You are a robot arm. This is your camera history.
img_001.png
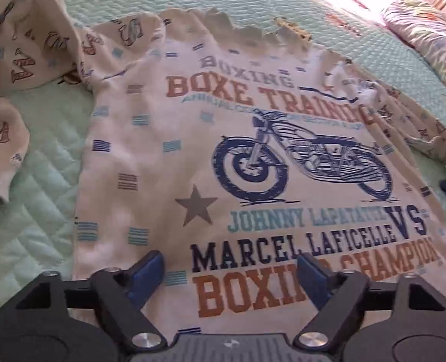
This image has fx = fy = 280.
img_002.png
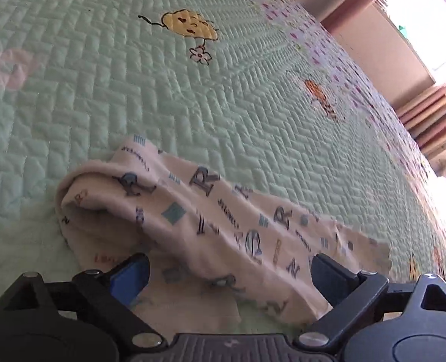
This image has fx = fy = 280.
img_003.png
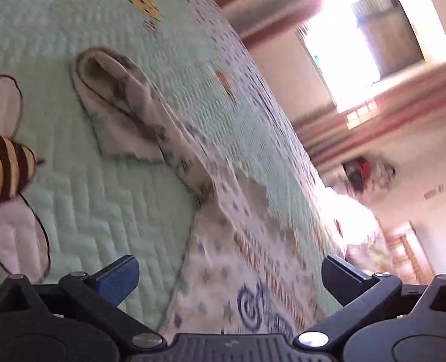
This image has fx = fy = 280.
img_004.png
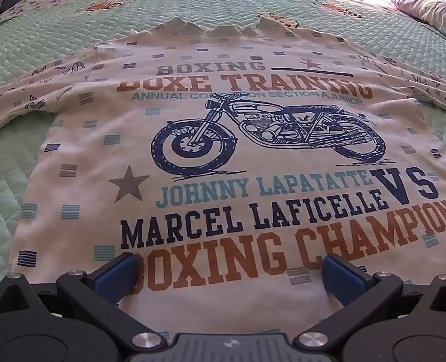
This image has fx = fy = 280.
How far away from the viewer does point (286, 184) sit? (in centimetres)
about 17.5 cm
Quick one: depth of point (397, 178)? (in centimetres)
about 18.3 cm
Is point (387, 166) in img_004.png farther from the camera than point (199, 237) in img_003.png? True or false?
false
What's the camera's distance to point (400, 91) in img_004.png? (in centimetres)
about 27.8 cm
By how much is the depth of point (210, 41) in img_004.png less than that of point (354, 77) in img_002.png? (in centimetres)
64.9 cm
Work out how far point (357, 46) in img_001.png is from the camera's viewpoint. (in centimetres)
about 53.4 cm
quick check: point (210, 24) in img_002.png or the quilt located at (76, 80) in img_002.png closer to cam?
the quilt located at (76, 80) in img_002.png
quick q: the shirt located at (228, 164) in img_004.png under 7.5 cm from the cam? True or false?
false
